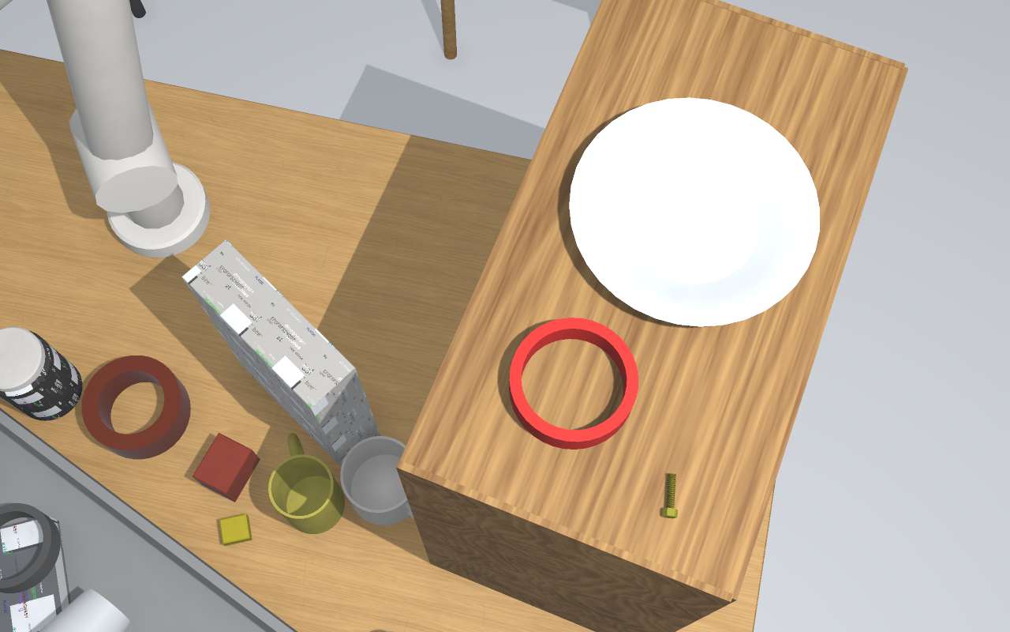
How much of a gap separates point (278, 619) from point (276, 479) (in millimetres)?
149

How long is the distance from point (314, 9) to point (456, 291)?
1332 millimetres

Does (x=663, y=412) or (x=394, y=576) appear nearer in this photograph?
(x=663, y=412)

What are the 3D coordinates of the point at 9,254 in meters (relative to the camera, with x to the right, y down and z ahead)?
(-0.619, -0.076, 1.436)

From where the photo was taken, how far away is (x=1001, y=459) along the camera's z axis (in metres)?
2.213

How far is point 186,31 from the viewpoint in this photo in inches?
98.88

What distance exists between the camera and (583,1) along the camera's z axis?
2551mm

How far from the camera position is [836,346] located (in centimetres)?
228.6

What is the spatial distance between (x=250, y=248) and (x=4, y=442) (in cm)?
36.8

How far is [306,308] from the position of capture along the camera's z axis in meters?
1.417

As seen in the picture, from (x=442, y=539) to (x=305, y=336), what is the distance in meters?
0.233

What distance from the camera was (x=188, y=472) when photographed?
1.346 metres

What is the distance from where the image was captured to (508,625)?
1.292 m

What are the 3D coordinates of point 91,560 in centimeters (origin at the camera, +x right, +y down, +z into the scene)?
(-47.1, 27.8, 130.7)

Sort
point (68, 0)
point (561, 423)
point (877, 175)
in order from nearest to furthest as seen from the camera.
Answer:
1. point (561, 423)
2. point (68, 0)
3. point (877, 175)

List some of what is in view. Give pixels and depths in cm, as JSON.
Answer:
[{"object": "block", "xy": [235, 529], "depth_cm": 130.6}]

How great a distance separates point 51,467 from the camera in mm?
1343

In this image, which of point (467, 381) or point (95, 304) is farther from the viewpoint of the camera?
point (95, 304)
